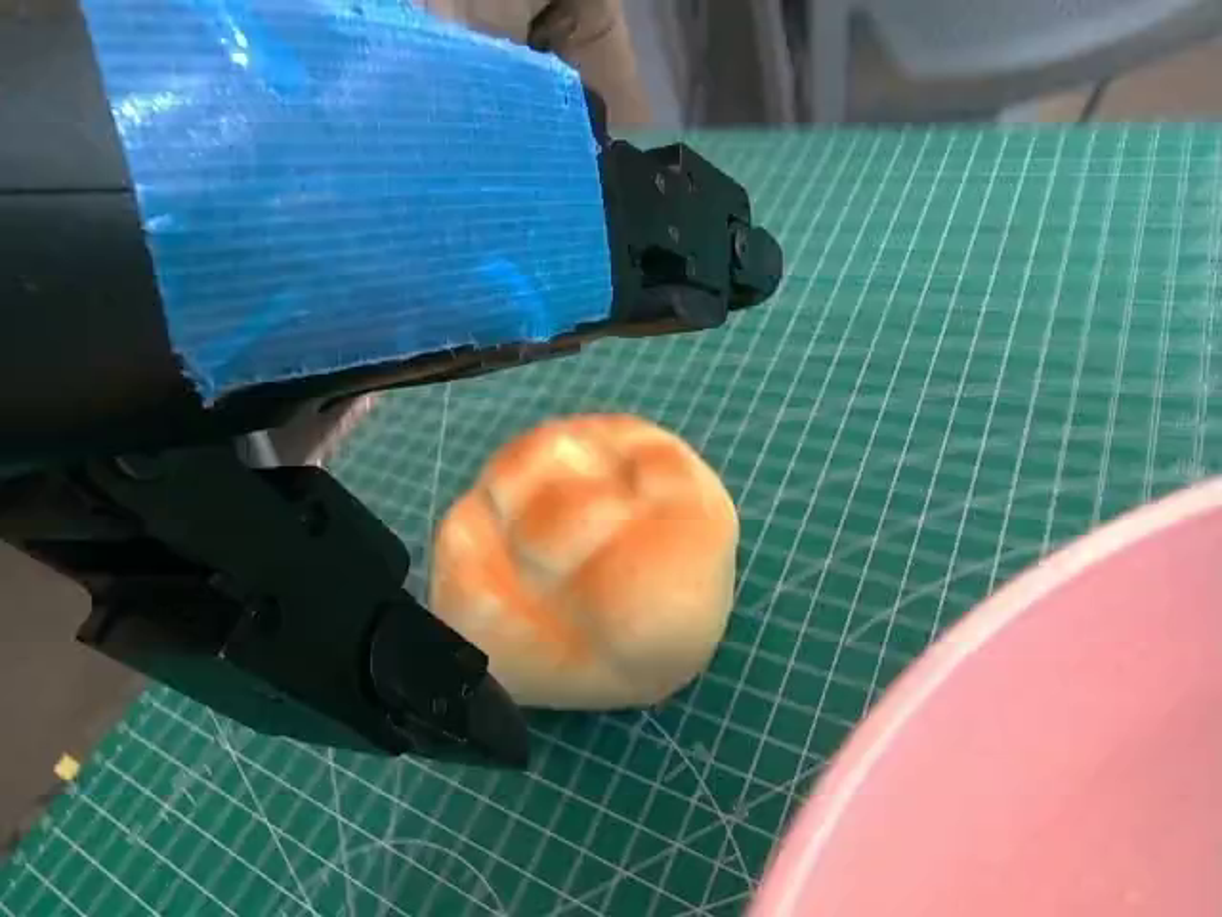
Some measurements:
Find the round golden bread roll and give the pixel. It may not be in the frame, in which case answer none.

column 583, row 558

